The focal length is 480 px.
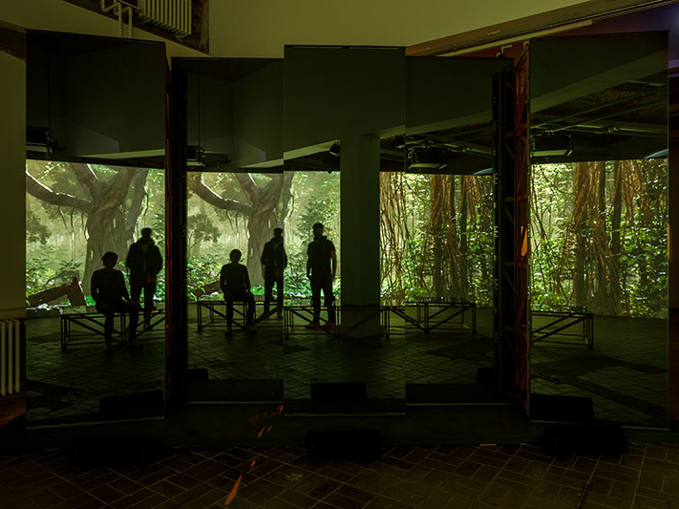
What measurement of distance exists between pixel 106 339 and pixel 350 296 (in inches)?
84.4

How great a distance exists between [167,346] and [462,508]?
2.91 m

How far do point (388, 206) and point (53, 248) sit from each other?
2.92 meters

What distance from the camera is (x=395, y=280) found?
4.61 metres

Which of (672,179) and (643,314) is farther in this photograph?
(672,179)

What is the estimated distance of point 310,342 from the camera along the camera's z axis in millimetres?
4344

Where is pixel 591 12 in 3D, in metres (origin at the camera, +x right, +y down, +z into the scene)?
(2.40, -2.30, 4.62)

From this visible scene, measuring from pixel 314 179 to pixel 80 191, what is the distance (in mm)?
1964

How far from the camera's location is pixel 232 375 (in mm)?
4612

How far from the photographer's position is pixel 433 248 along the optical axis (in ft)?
15.7

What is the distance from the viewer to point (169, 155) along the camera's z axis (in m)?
4.47

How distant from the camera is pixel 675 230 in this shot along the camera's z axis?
38.3 feet

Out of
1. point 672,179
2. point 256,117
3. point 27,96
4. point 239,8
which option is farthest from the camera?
point 672,179

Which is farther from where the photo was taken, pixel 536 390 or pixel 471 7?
pixel 471 7

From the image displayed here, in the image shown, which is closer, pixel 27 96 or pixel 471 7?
pixel 27 96

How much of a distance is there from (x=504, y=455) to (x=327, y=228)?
92.5 inches

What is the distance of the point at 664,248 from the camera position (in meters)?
4.05

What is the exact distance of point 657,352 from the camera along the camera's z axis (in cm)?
414

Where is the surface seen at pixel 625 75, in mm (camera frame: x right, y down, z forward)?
(2391, -1491, 4061)

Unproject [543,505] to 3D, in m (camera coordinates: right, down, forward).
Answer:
(1.29, 1.58, 3.06)

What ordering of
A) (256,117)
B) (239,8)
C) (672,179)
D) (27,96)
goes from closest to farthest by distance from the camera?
(27,96) < (256,117) < (239,8) < (672,179)

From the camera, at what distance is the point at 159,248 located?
165 inches

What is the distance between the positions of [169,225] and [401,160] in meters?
2.26
